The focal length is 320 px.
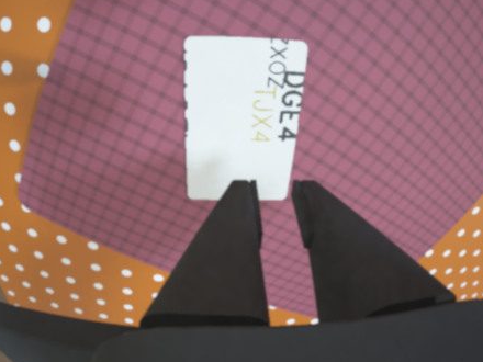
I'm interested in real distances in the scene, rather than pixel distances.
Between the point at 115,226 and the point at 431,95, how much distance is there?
0.197 m

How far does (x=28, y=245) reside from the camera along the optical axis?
0.626ft

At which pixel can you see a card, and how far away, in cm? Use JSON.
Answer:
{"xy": [242, 112], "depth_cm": 14.6}

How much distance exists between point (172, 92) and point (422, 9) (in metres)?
0.129

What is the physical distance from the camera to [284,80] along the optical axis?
5.47 inches

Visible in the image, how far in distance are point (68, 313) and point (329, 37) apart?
28.9cm

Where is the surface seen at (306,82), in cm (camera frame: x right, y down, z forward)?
(3.0, -4.6, 14.1)

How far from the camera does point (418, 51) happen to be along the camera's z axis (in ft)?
0.441

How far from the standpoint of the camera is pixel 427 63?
0.138 meters

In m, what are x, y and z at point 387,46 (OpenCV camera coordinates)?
(0.071, -0.063, 0.133)

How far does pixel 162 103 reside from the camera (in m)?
0.141

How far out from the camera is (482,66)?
0.456 feet

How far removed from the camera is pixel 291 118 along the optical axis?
0.150 metres

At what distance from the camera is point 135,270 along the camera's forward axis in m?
0.208

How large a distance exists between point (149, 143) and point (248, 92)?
0.055m
